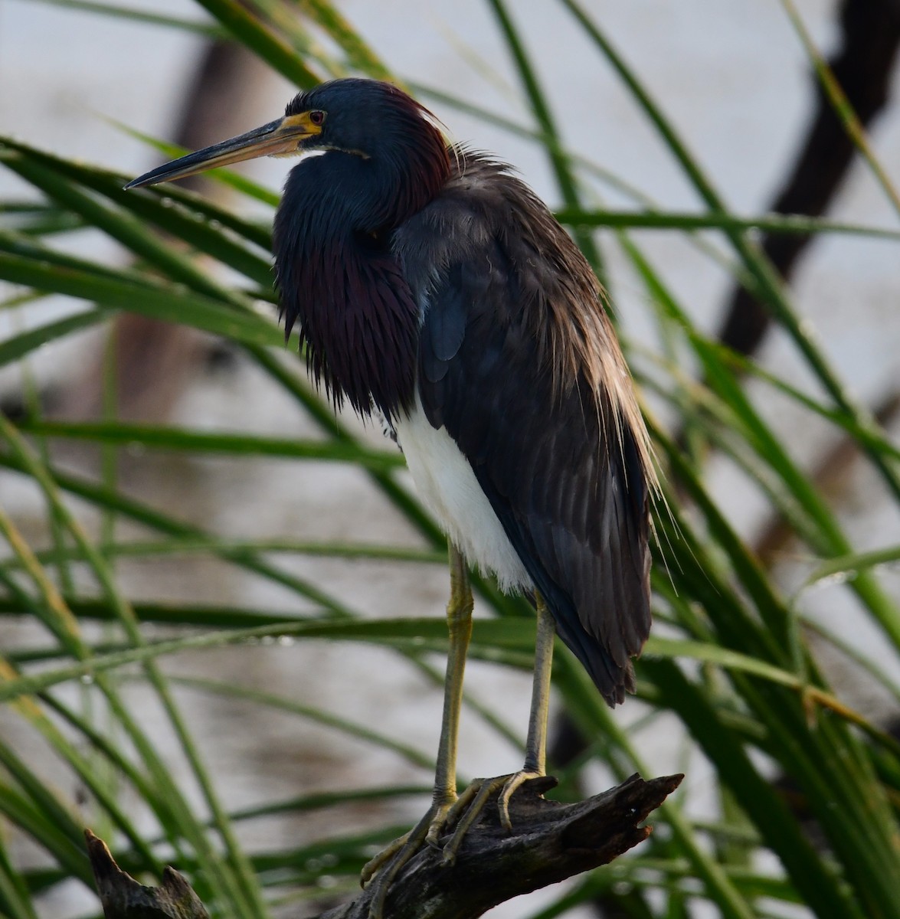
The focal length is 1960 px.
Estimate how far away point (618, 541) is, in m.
0.98
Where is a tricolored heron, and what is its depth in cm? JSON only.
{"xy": [469, 381], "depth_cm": 97.8}
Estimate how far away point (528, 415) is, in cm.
97.9
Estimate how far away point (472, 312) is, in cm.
96.7
